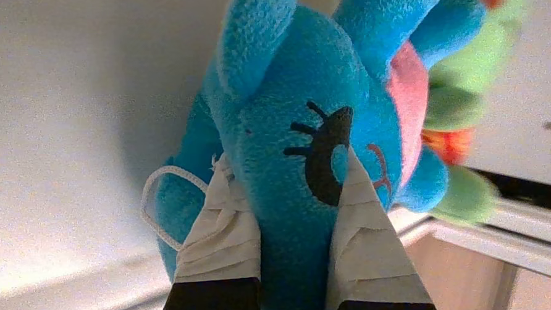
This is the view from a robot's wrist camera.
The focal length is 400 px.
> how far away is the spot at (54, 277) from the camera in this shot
about 154 millimetres
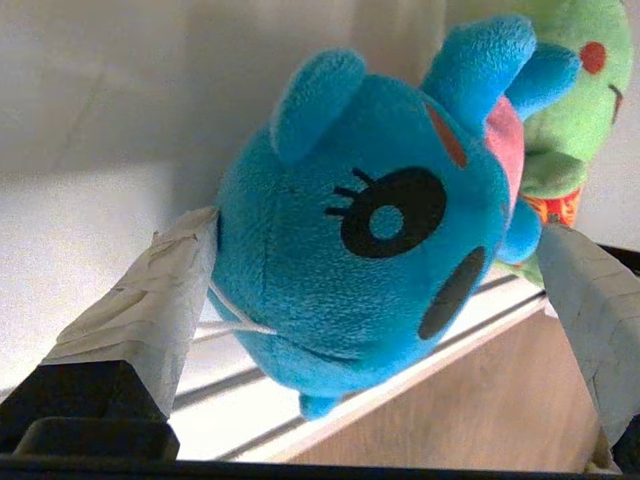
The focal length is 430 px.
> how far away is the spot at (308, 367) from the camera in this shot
about 141 millimetres
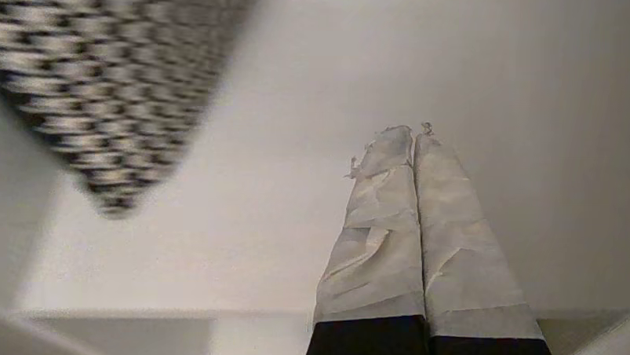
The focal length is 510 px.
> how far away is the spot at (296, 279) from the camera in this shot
about 382 millimetres
